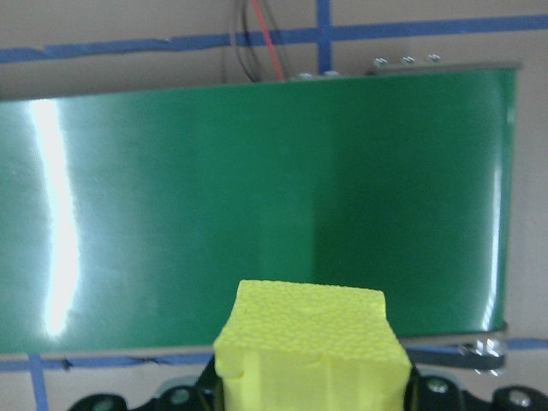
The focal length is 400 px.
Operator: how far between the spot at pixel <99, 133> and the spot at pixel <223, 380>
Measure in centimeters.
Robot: 15.6 centimeters
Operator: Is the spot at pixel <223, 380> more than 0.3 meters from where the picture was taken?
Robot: no
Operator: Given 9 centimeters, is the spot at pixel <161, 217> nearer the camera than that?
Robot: no
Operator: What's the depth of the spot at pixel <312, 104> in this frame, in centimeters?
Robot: 20.9 centimeters
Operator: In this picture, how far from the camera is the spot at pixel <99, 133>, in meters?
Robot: 0.216 meters
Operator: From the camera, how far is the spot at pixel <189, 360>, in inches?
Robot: 12.5 inches
